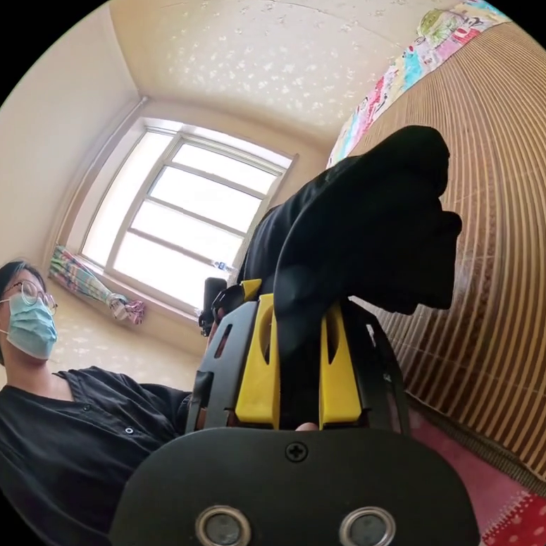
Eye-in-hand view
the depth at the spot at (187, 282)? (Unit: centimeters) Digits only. 177.6
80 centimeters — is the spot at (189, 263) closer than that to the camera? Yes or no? no
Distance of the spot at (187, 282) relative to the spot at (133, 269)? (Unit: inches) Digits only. 25.0
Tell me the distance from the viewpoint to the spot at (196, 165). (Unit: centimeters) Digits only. 187.8
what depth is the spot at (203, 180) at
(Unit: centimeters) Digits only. 187.4
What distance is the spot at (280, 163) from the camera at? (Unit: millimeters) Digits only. 1798
